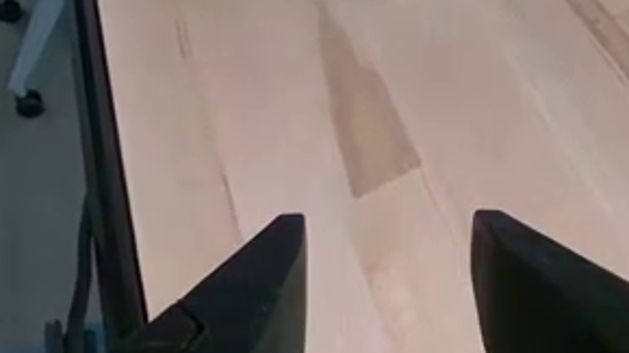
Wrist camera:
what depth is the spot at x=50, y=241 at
About 154.1 centimeters from the camera.
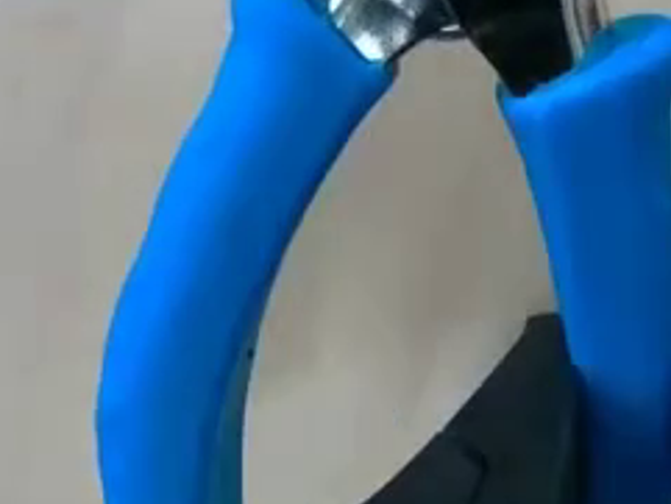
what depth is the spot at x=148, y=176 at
About 13.6 centimeters from the camera.
